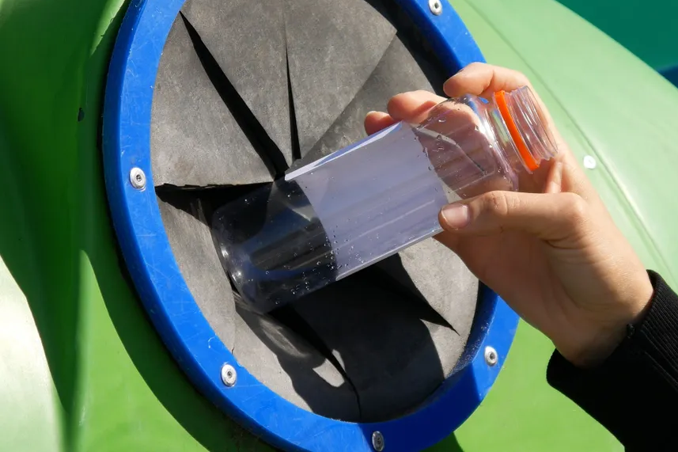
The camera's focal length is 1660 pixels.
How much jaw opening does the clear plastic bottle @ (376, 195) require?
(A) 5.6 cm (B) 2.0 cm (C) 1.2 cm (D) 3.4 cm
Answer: A
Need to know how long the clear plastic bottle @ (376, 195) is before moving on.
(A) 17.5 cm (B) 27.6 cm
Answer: A
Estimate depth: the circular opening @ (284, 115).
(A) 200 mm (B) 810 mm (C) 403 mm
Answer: B
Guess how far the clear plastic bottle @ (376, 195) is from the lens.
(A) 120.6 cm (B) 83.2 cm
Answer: B
